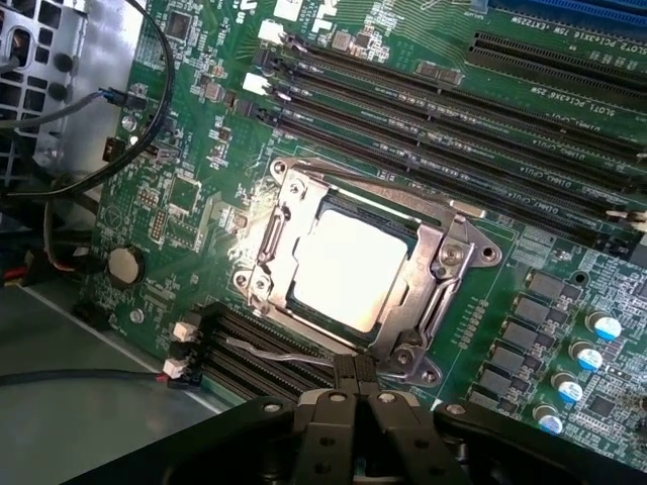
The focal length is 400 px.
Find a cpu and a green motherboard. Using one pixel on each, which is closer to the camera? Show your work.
Cpu: at (348, 271), depth ≈ 16.3 cm
Green motherboard: at (182, 202), depth ≈ 19.6 cm
Comparison: 16.3 < 19.6
Closer to the camera: cpu
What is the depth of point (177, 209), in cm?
19.8
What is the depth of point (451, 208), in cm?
15.2
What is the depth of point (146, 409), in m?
0.182
